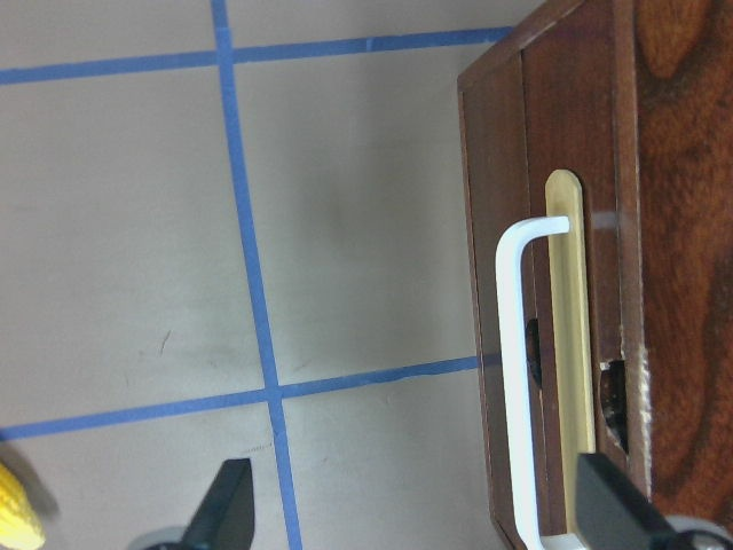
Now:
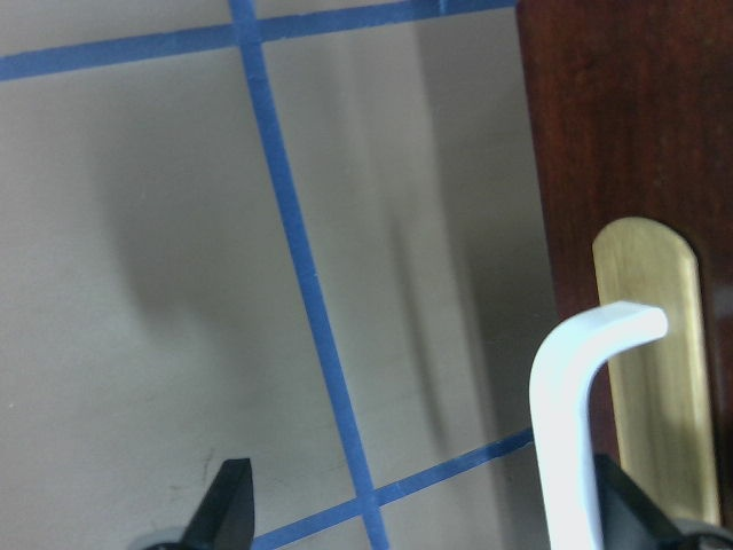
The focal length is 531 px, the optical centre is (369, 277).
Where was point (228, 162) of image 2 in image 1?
[201, 141]
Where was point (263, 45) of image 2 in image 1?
[235, 65]
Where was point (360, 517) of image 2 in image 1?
[266, 403]
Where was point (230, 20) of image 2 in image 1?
[215, 48]
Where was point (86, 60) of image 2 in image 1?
[120, 67]
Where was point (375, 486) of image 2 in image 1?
[279, 383]
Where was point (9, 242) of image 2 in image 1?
[61, 175]
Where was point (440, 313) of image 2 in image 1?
[343, 267]
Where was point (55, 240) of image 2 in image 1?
[87, 177]
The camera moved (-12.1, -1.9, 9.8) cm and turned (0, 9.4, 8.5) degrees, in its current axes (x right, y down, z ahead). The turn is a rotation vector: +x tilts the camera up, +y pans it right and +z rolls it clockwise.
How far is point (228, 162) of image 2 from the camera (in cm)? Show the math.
Match in image 1: (201, 141)
Lens distortion: small
Corrected for the turn = (201, 141) rotated by (0, -9.4, -8.5) degrees = (79, 166)
Shift in x = 79 - 228 = -149 px
Pixels from centre = 79 - 369 = -290 px
Depth = (focal length · move right - pixels from centre · move ahead) / shift = (531 · (-12.1) - (-290) · 9.8) / (-149) = (-6425.1 - (-2842)) / (-149) = -3583.1 / (-149) = 24.0 cm
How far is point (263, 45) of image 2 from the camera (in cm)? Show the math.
Match in image 1: (235, 65)
Lens distortion: small
Corrected for the turn = (235, 65) rotated by (0, -9.4, -8.5) degrees = (105, 82)
Shift in x = 105 - 263 = -158 px
Pixels from centre = 105 - 369 = -264 px
Depth = (focal length · move right - pixels from centre · move ahead) / shift = (531 · (-12.1) - (-264) · 9.8) / (-158) = (-6425.1 - (-2587.2)) / (-158) = -3837.9 / (-158) = 24.3 cm
